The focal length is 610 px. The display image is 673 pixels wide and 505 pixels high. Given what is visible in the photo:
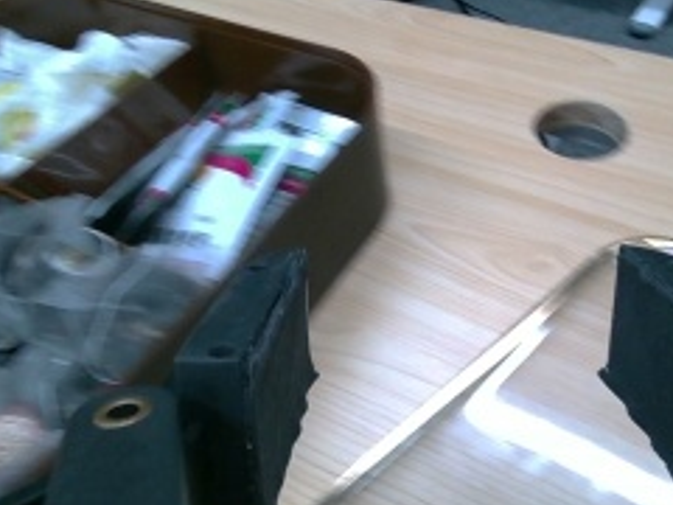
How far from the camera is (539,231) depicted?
274 millimetres

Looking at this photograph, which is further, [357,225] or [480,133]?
[480,133]

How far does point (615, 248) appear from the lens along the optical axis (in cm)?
26.1

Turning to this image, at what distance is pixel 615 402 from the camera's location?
0.711 ft

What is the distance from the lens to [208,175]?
26.5 cm

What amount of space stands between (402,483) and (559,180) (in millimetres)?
166

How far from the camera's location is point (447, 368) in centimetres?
23.7

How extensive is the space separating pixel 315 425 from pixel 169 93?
0.619 feet

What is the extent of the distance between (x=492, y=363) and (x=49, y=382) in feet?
0.510

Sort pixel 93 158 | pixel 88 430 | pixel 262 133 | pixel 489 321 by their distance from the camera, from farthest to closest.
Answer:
pixel 93 158
pixel 262 133
pixel 489 321
pixel 88 430

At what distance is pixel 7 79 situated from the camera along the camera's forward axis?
33.7 cm

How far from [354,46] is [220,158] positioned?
0.552 feet

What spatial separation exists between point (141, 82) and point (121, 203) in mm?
85

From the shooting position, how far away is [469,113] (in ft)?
1.101

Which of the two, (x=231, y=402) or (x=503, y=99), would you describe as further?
(x=503, y=99)

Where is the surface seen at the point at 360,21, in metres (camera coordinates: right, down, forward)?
(0.017, -0.158, 0.414)

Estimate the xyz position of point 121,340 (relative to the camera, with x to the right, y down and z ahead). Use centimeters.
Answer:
(-6.9, 2.9, 20.7)

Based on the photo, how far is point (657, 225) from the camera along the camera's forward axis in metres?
0.265

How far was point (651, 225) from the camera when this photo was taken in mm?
265

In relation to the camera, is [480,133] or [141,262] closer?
[141,262]

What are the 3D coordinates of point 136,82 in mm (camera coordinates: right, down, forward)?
(-96, -82, 307)

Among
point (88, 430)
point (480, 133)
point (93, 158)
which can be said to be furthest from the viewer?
point (480, 133)

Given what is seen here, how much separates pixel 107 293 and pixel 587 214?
8.11 inches
